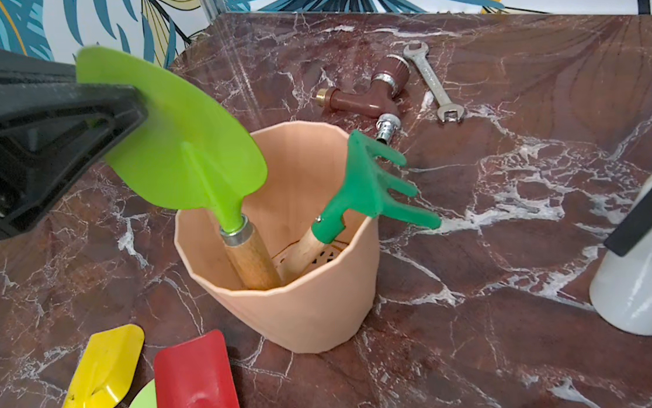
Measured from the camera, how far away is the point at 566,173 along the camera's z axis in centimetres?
37.3

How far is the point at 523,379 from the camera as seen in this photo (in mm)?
277

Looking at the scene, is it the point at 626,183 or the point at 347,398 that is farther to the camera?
the point at 626,183

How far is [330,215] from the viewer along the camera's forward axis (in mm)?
257

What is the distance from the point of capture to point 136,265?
16.16 inches

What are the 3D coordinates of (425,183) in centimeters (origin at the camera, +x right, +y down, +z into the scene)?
(9.1, -1.7, 39.8)

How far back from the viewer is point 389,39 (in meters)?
0.563

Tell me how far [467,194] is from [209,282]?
248 mm

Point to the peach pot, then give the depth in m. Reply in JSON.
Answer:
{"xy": [300, 303], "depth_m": 0.232}

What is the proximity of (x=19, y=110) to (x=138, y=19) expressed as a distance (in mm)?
668

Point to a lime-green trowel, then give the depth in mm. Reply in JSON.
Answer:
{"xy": [184, 139], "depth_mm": 171}

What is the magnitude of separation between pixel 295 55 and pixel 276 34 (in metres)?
0.085

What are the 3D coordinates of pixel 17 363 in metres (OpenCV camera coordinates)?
(-0.323, 0.156, 0.361)

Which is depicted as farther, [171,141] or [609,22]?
[609,22]

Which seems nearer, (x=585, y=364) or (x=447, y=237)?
(x=585, y=364)

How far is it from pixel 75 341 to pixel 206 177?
0.303 metres

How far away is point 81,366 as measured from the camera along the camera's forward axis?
322mm

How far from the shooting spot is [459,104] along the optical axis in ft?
1.493

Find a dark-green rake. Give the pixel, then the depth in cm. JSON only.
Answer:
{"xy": [374, 182], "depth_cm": 23.4}

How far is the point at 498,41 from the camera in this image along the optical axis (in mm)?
505
